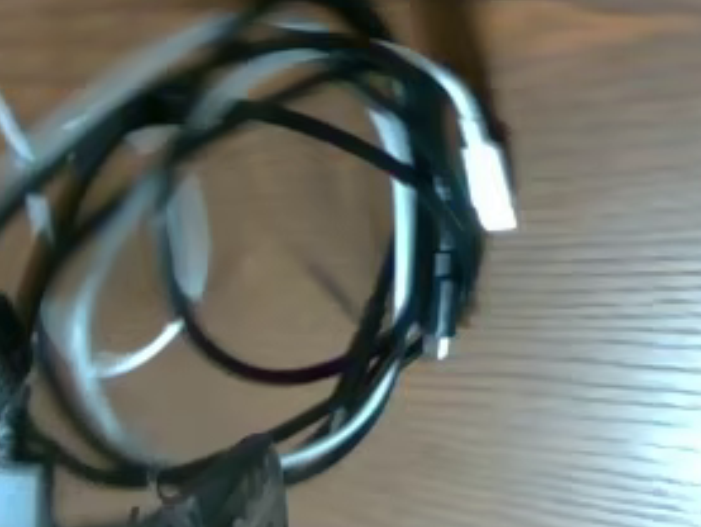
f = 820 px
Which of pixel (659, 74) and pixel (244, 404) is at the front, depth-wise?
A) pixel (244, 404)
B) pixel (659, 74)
B
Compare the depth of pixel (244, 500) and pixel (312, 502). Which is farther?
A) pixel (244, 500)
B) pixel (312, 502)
B
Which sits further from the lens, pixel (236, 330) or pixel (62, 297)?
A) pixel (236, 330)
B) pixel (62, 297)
B
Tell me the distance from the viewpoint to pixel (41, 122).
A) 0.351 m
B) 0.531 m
A
